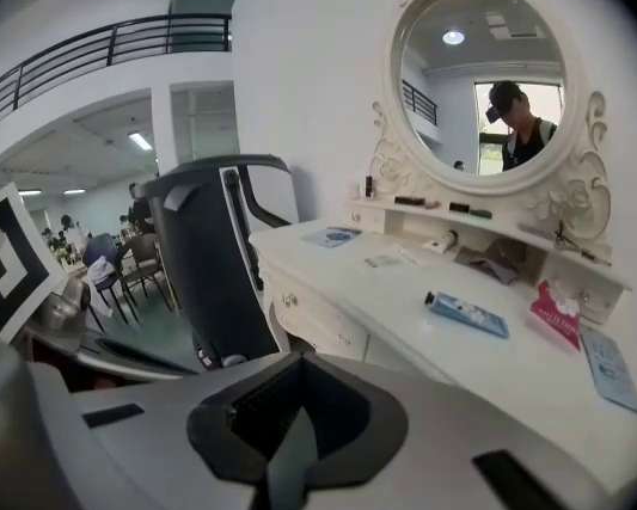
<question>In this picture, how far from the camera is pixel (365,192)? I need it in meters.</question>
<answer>0.602 m</answer>
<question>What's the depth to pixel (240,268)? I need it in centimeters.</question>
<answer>73.1 cm</answer>
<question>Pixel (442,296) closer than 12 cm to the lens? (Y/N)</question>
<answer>N</answer>
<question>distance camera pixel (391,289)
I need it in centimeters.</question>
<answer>25.6 cm</answer>
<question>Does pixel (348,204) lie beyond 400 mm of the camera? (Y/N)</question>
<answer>Y</answer>
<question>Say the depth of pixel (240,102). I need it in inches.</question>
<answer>58.4 in</answer>
